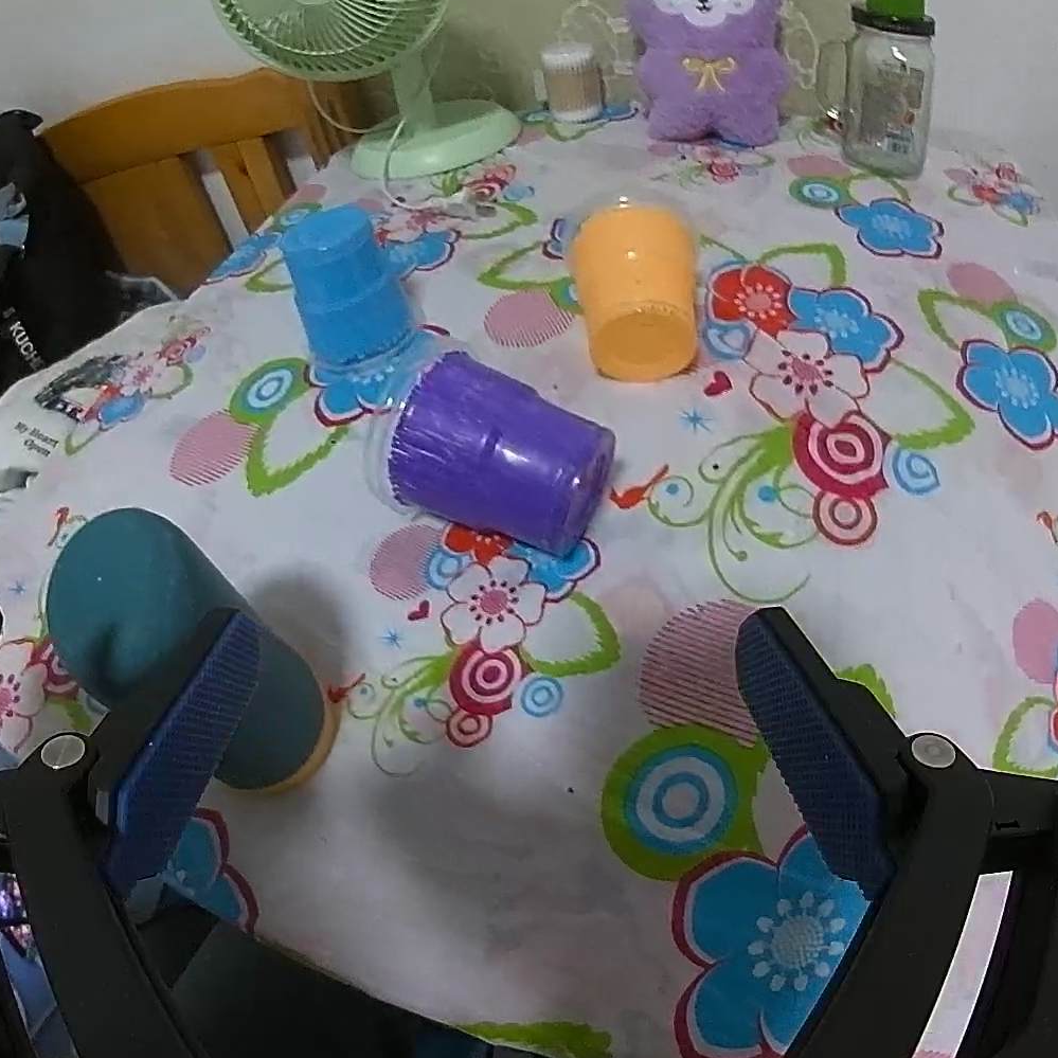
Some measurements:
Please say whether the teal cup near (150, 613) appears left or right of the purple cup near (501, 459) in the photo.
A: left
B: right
A
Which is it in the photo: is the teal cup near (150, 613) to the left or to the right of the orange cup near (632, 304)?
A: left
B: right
A
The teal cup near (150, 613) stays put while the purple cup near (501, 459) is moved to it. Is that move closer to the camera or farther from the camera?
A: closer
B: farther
A
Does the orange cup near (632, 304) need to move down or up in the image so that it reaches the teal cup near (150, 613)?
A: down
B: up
A
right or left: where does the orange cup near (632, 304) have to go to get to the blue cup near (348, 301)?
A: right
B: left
B
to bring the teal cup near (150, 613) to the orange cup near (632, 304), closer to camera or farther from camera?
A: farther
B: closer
A
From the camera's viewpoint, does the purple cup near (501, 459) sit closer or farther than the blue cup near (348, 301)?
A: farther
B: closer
B
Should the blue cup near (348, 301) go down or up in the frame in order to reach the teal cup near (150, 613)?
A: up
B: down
B
